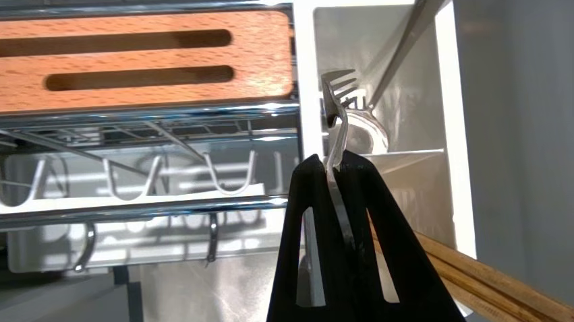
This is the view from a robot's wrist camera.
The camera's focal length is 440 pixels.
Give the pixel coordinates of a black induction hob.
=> not in the image
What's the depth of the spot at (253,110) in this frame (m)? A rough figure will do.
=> 0.21
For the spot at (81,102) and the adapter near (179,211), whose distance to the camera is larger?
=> no adapter visible
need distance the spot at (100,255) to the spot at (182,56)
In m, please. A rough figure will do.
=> 0.45
